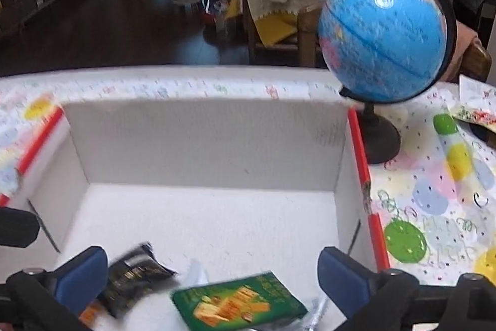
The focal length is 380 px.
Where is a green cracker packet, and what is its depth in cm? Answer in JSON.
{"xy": [237, 305], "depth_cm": 24.1}
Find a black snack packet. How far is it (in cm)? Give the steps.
Position in the image: (134, 277)
Edge pixels: (116, 259), (144, 295)
Apparent size = √((144 - 116)² + (295 - 259)²) = 46 px
Actual size ≈ 3.8 cm
Distance from the camera = focal length × actual size / apparent size = 380 × 3.8 / 46 = 31.4 cm
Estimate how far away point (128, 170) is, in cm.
38.8
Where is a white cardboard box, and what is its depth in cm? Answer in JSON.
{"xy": [202, 133], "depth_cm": 34.8}
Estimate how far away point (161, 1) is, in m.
3.086
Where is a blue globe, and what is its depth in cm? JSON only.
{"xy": [383, 35], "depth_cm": 29.2}
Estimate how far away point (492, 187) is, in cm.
34.0
